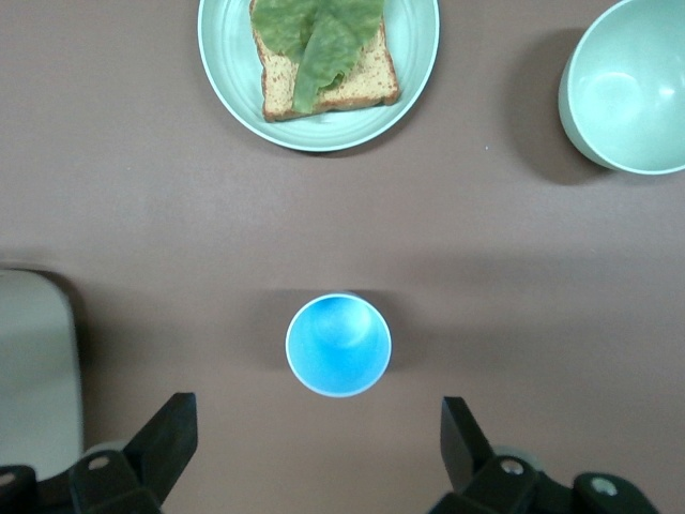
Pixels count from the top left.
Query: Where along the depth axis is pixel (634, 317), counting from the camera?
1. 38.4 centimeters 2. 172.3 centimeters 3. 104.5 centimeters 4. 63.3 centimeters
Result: 1
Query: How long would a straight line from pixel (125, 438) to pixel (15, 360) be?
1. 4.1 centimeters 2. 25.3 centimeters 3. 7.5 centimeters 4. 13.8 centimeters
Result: 4
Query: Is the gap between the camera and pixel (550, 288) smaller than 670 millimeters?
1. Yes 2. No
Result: 1
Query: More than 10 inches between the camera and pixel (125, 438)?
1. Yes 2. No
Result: 1
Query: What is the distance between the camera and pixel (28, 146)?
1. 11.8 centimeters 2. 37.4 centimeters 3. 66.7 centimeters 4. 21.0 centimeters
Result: 2
